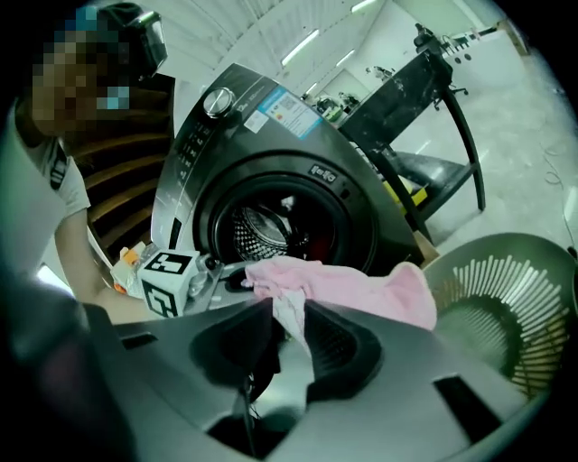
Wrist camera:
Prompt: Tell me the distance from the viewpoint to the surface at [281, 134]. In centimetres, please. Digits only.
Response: 21.8

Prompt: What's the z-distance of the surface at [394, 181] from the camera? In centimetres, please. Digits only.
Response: 40.6

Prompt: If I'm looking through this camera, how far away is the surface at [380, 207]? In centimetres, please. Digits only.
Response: 28.7

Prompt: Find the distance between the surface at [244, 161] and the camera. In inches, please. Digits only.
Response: 9.6

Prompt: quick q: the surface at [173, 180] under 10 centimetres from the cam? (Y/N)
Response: N

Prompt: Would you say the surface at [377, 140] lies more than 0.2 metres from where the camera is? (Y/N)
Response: Y

